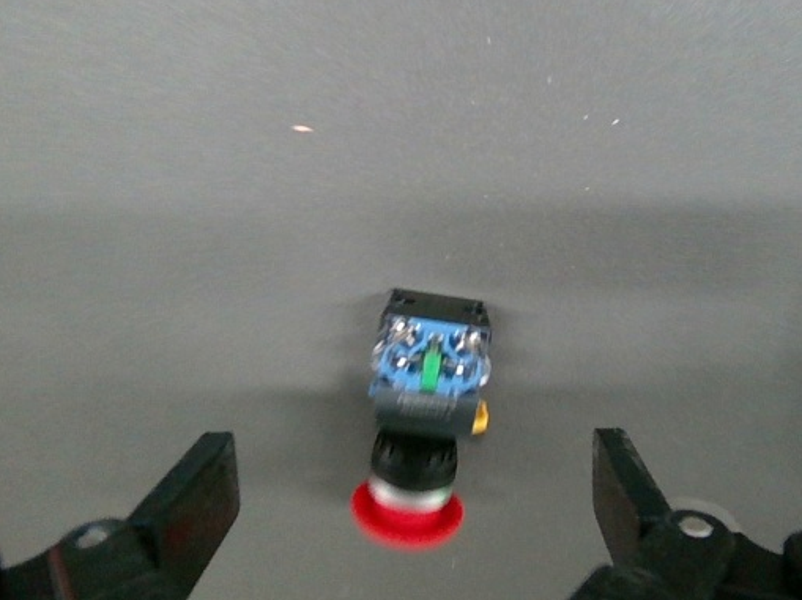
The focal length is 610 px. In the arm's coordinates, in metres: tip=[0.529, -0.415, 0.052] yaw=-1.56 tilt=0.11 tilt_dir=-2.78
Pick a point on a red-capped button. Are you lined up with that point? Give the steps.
Red-capped button: pixel (419, 414)
Where the gripper would land: (419, 425)
Gap right in the image ≈ 0.000 m
Gap up in the image ≈ 0.004 m
Image right, in the arm's axes = (cos(yaw), sin(yaw)) = (cos(-1.56), sin(-1.56)) = (0.011, -1.000)
Image up, in the arm's axes = (-sin(yaw), cos(yaw)) = (1.000, 0.011)
Move = gap right · image right + gap up · image up = 0.000 · (0.011, -1.000) + 0.004 · (1.000, 0.011) = (0.004, 0.000) m
Target = tip + move = (0.529, -0.415) + (0.004, 0.000) = (0.533, -0.415) m
Length of the move = √(0.004² + 0.000²) = 0.004 m
Lined up (within 0.02 m)? 0.004 < 0.02, so yes
